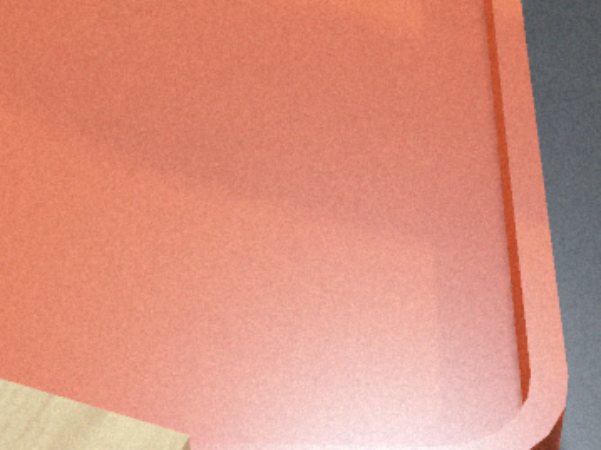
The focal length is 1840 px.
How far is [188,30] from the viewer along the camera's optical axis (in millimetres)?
445

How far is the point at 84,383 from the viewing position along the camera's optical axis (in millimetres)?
353

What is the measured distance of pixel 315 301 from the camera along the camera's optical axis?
0.371m

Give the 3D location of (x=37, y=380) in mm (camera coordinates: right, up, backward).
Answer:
(-49, -29, -353)

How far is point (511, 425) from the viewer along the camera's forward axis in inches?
12.91

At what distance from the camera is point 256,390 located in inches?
13.85

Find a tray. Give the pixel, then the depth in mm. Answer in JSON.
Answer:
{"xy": [173, 181], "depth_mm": 400}

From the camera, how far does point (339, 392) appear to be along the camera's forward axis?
1.154 ft

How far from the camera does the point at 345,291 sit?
0.374m

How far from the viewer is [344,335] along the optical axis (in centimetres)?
36.4
